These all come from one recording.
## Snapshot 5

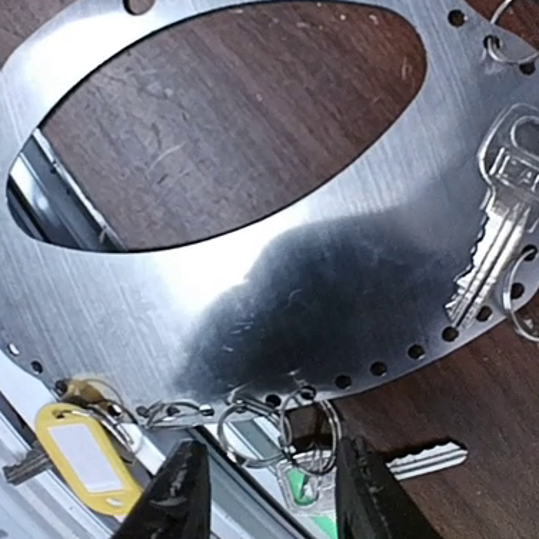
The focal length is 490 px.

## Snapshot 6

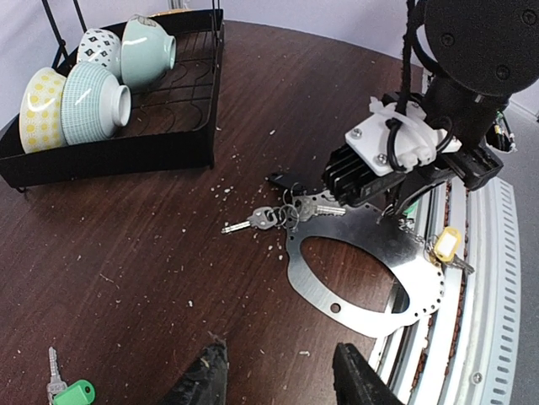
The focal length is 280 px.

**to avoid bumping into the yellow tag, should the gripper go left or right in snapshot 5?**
Right

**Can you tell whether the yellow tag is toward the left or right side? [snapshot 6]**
Right

